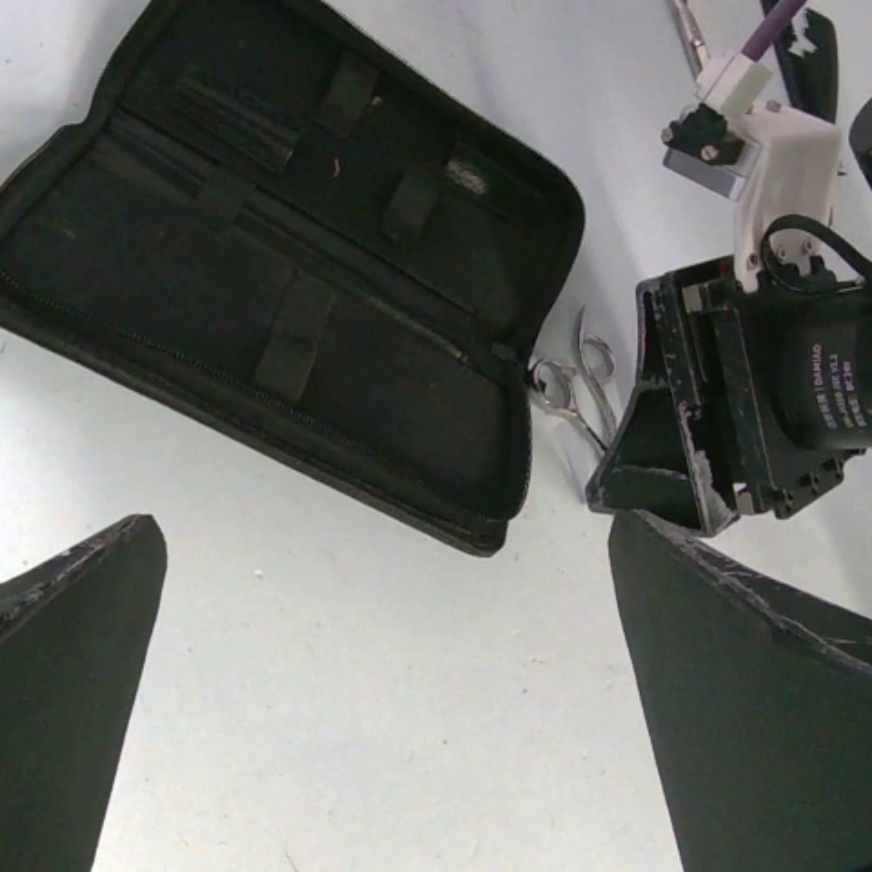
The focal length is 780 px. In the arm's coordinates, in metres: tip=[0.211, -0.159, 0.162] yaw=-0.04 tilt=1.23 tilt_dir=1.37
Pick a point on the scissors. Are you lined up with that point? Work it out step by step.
Scissors: pixel (593, 371)
Spot straight below the gripper: (206, 614)
Error right in the image ≈ 0.186 m
Error up in the image ≈ 0.129 m
Image right, in the arm's axes = (cos(yaw), sin(yaw)) = (cos(-0.04), sin(-0.04)) = (0.999, -0.040)
Image up, in the arm's axes = (-sin(yaw), cos(yaw)) = (0.040, 0.999)
Move = error right × image right + error up × image up = 0.186 × (0.999, -0.040) + 0.129 × (0.040, 0.999) = (0.191, 0.121) m
Target = tip + move = (0.211, -0.159) + (0.191, 0.121) = (0.402, -0.038) m
Distance to move = √(0.191² + 0.121²) = 0.226 m
Lined up (within 0.02 m)? 0.226 ≥ 0.02, so no
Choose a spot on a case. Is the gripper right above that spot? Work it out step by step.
Case: pixel (282, 244)
Spot straight below the gripper: (206, 614)
Error right in the image ≈ 0.018 m
Error up in the image ≈ 0.152 m
Image right, in the arm's axes = (cos(yaw), sin(yaw)) = (cos(-0.04), sin(-0.04)) = (0.999, -0.040)
Image up, in the arm's axes = (-sin(yaw), cos(yaw)) = (0.040, 0.999)
Move = error right × image right + error up × image up = 0.018 × (0.999, -0.040) + 0.152 × (0.040, 0.999) = (0.024, 0.151) m
Target = tip + move = (0.211, -0.159) + (0.024, 0.151) = (0.235, -0.008) m
Distance to move = √(0.024² + 0.151²) = 0.153 m
Lined up (within 0.02 m)? 0.153 ≥ 0.02, so no
